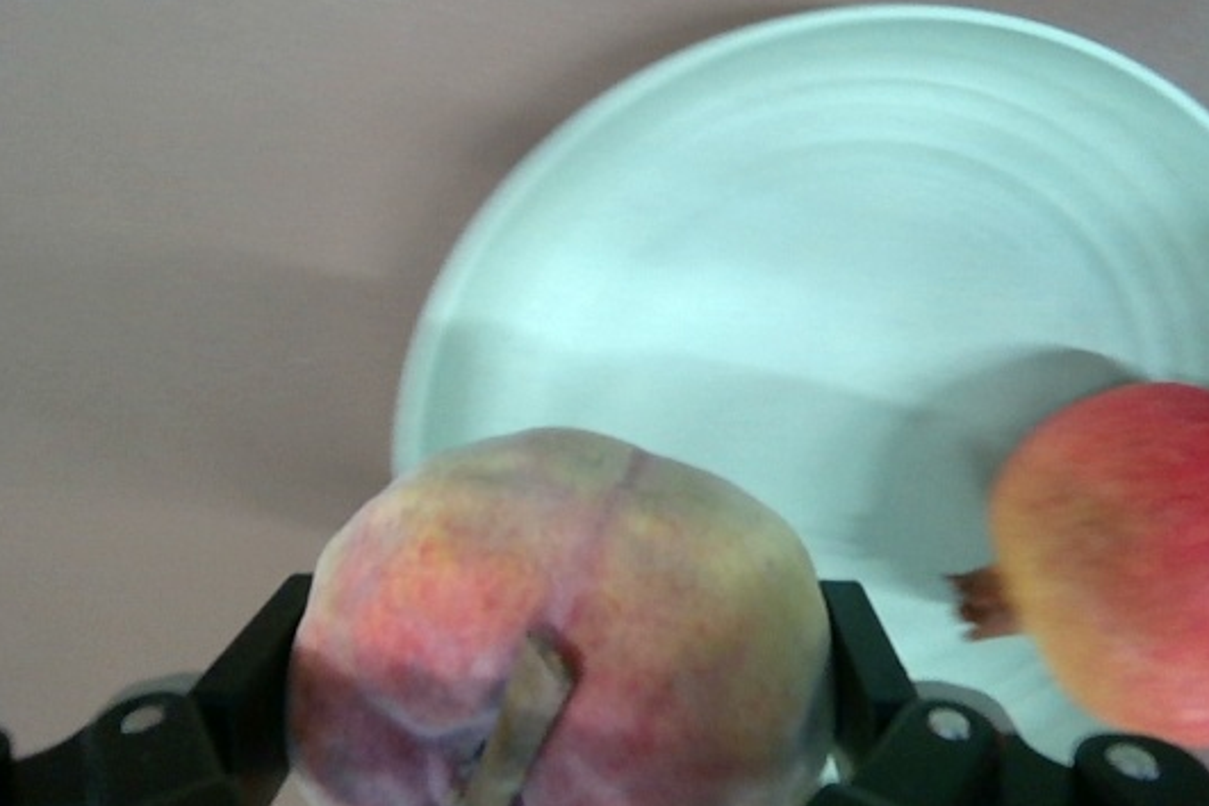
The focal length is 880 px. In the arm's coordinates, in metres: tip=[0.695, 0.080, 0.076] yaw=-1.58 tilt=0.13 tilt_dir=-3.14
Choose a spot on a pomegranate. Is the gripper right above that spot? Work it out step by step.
Pomegranate: at (1182, 563)
Where the gripper would land: (596, 446)
Error right in the picture ≈ 0.119 m
Error up in the picture ≈ 0.000 m
Picture right, in the arm's axes = (cos(yaw), sin(yaw)) = (cos(-1.58), sin(-1.58)) = (-0.009, -1.000)
Picture up, in the arm's axes = (-sin(yaw), cos(yaw)) = (1.000, -0.009)
Move = error right × picture right + error up × picture up = 0.119 × (-0.009, -1.000) + 0.000 × (1.000, -0.009) = (-0.001, -0.119) m
Goal = tip + move = (0.695, 0.080) + (-0.001, -0.119) = (0.694, -0.039) m
Distance to move = √((-0.001)² + (-0.119)²) = 0.119 m
Lined up (within 0.02 m)? 0.119 ≥ 0.02, so no
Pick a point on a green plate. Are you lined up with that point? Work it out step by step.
Green plate: at (861, 258)
Where the gripper would land: (596, 446)
Error right in the picture ≈ 0.069 m
Error up in the picture ≈ 0.050 m
Picture right, in the arm's axes = (cos(yaw), sin(yaw)) = (cos(-1.58), sin(-1.58)) = (-0.009, -1.000)
Picture up, in the arm's axes = (-sin(yaw), cos(yaw)) = (1.000, -0.009)
Move = error right × picture right + error up × picture up = 0.069 × (-0.009, -1.000) + 0.050 × (1.000, -0.009) = (0.049, -0.069) m
Goal = tip + move = (0.695, 0.080) + (0.049, -0.069) = (0.744, 0.011) m
Distance to move = √(0.049² + (-0.069)²) = 0.085 m
Lined up (within 0.02 m)? 0.085 ≥ 0.02, so no
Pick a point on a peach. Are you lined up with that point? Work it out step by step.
Peach: at (565, 631)
Where the gripper would land: (596, 446)
Error right in the picture ≈ 0.002 m
Error up in the picture ≈ 0.027 m, ignoring height (the point only appears below the landing spot because of the viewpoint)
Picture right, in the arm's axes = (cos(yaw), sin(yaw)) = (cos(-1.58), sin(-1.58)) = (-0.009, -1.000)
Picture up, in the arm's axes = (-sin(yaw), cos(yaw)) = (1.000, -0.009)
Move = error right × picture right + error up × picture up = 0.002 × (-0.009, -1.000) + 0.027 × (1.000, -0.009) = (0.027, -0.002) m
Goal = tip + move = (0.695, 0.080) + (0.027, -0.002) = (0.722, 0.078) m
Distance to move = √(0.027² + (-0.002)²) = 0.027 m
Lined up (within 0.02 m)? 0.027 ≥ 0.02, so no
